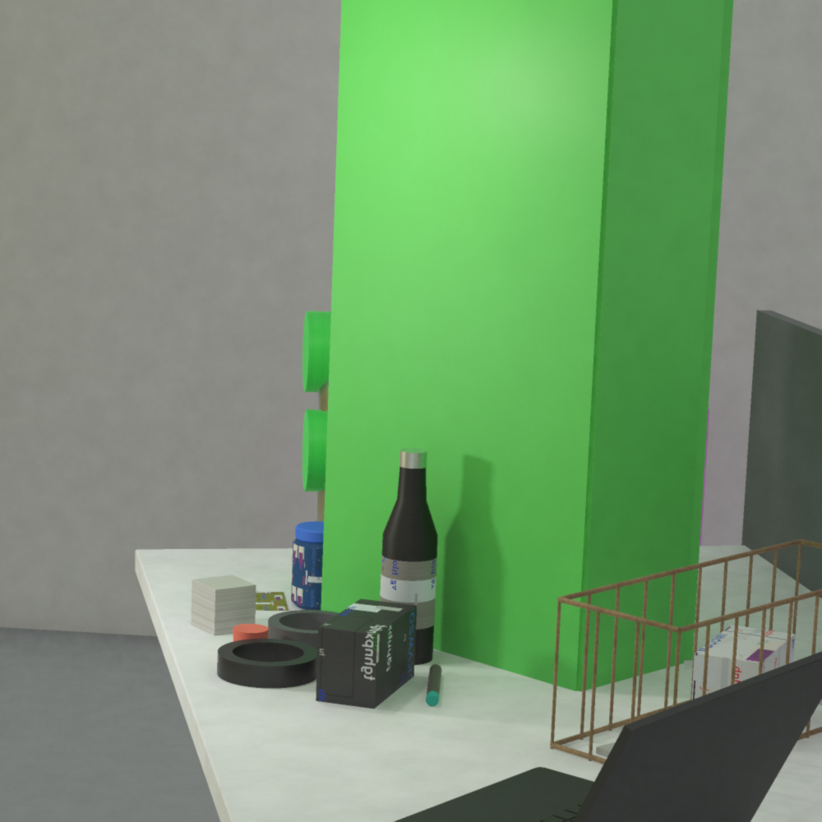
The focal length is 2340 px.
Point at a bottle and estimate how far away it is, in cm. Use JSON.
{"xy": [412, 551], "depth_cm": 250.8}
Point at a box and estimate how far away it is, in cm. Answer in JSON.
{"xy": [366, 653], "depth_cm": 236.0}
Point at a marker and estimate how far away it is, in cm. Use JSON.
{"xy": [433, 685], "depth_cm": 241.3}
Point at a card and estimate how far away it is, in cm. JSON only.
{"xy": [270, 601], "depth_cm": 277.5}
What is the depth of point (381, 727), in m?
2.307
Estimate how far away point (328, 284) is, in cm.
585.4
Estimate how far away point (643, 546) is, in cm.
249.8
